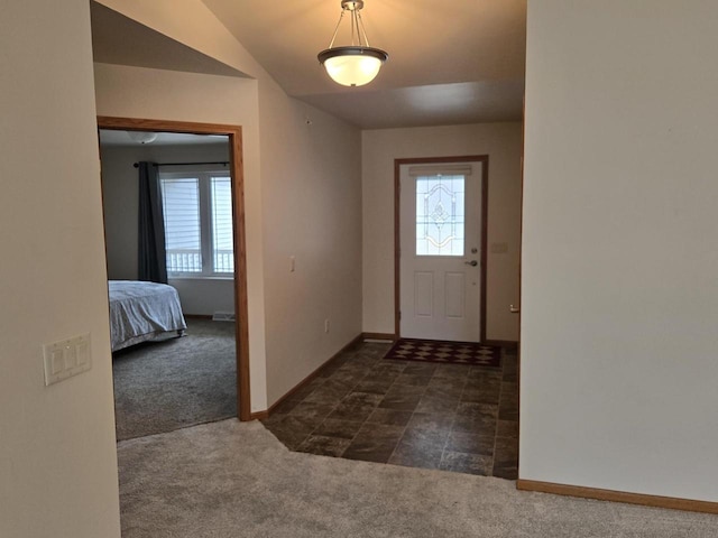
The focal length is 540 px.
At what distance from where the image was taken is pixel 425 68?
365 cm

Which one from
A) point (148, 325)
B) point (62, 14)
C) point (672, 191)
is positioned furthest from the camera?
point (148, 325)

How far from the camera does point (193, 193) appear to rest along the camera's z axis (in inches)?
306

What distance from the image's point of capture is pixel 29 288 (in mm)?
1391

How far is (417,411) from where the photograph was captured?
4.04m

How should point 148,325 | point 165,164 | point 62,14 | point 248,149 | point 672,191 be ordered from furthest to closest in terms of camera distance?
point 165,164, point 148,325, point 248,149, point 672,191, point 62,14

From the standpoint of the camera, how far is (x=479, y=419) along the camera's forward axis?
12.7 ft

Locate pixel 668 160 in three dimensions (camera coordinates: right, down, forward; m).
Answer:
(1.46, -0.51, 2.56)

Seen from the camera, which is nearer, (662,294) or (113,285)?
(662,294)

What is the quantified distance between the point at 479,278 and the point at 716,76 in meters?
3.64

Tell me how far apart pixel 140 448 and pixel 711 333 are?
328cm

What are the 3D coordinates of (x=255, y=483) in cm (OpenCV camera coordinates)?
(-57, 118, 296)

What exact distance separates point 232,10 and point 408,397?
304cm

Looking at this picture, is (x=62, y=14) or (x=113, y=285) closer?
(x=62, y=14)

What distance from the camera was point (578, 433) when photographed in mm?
2768

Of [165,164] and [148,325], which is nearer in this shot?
[148,325]

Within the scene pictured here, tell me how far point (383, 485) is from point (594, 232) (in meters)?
1.73

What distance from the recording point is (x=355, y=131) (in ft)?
19.3

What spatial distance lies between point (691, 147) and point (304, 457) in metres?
2.65

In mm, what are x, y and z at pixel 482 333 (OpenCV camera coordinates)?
(1379, 718, 6008)

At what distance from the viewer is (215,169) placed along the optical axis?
7.61 meters

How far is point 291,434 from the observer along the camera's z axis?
11.9ft

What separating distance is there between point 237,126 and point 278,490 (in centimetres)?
232
